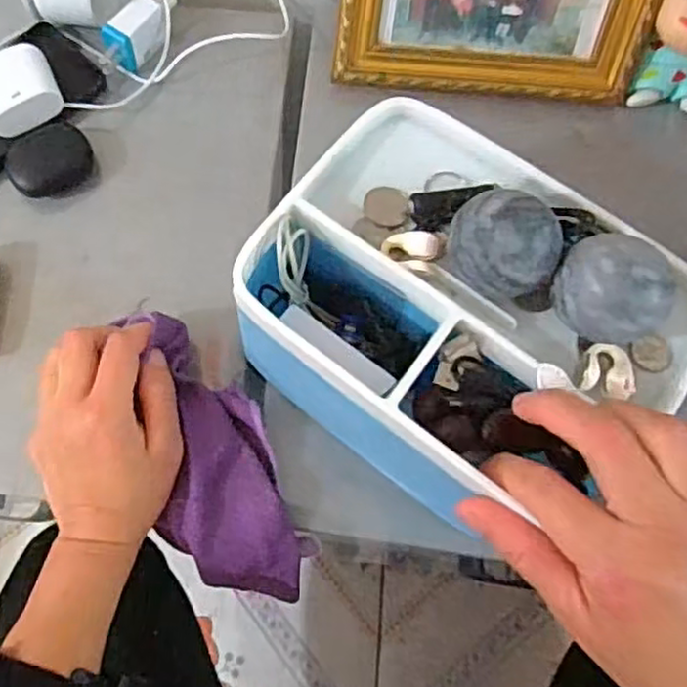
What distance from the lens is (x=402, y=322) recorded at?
37.1 centimetres

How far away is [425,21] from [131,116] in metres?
0.221

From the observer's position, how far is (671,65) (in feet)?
1.657

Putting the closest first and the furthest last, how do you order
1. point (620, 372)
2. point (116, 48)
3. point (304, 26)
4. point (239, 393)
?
point (620, 372) → point (239, 393) → point (116, 48) → point (304, 26)

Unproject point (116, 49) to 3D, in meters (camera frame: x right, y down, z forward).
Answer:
(-0.167, -0.216, 0.480)

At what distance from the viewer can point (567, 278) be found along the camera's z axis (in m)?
0.333

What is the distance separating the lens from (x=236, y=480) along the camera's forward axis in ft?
1.361

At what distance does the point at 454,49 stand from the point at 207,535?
0.365 m

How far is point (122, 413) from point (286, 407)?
11.0 centimetres

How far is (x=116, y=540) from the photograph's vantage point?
37.5cm

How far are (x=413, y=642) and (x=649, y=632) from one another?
1.943ft

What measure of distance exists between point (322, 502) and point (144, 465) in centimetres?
11.5

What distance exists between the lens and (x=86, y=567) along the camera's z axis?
36.6 centimetres

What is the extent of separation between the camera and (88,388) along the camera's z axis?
374 mm

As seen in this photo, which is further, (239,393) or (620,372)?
(239,393)

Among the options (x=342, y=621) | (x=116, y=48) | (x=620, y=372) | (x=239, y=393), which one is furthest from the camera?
(x=342, y=621)

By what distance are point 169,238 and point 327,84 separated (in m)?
0.167

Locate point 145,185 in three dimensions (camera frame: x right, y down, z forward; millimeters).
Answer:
(-144, -114, 479)

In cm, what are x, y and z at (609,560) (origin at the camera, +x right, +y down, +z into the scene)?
(9.6, 7.9, 28.5)

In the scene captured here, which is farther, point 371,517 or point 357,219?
point 371,517

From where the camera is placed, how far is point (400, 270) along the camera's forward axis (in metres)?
0.350

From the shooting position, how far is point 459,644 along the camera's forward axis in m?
0.829

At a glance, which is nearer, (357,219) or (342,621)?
(357,219)
